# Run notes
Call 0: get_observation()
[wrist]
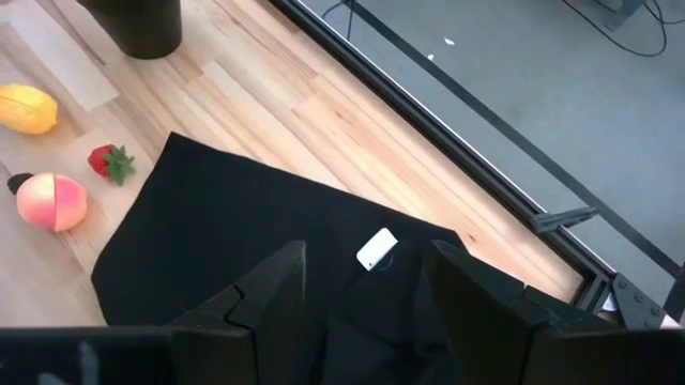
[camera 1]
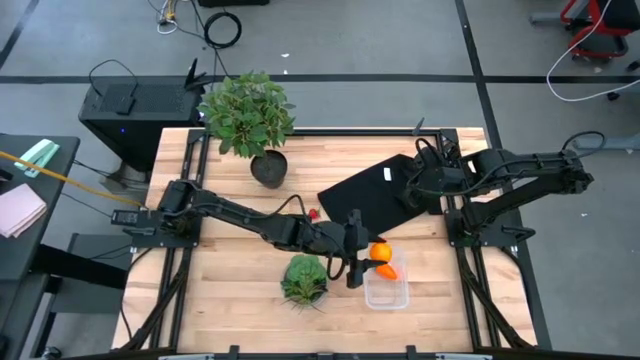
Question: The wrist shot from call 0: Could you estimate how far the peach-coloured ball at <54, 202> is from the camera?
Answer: 30.9 centimeters.

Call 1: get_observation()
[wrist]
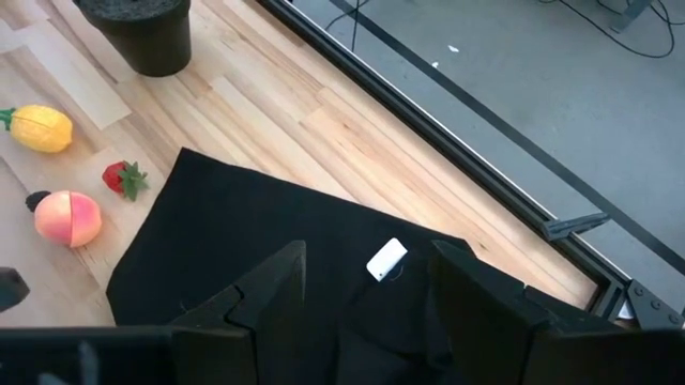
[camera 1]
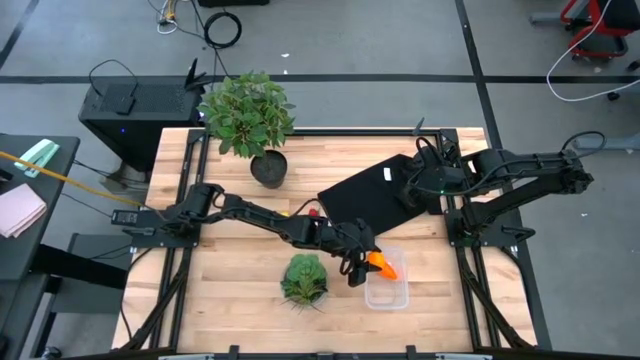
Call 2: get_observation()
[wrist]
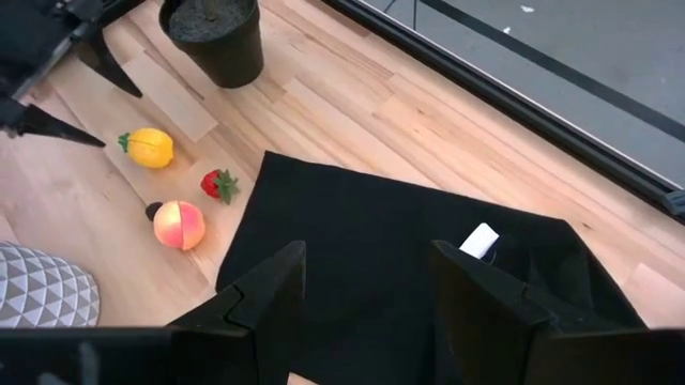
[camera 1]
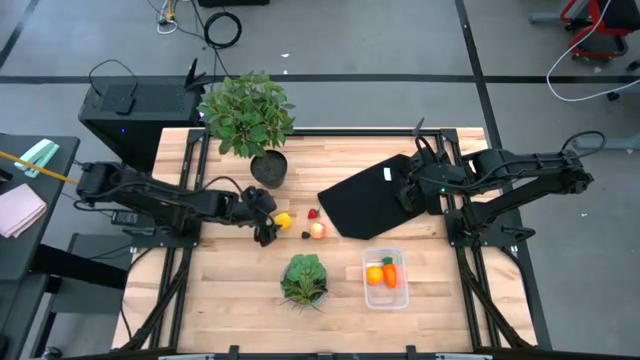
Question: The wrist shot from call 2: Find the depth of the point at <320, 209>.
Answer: 39.6 centimeters.

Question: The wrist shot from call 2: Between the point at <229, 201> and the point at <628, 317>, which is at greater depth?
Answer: The point at <229, 201>.

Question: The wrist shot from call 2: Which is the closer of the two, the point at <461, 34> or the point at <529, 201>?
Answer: The point at <529, 201>.

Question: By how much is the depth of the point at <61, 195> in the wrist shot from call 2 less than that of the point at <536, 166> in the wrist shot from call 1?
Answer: 112.2 centimeters.

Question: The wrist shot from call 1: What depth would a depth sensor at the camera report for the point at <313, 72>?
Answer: 49.4 centimeters.

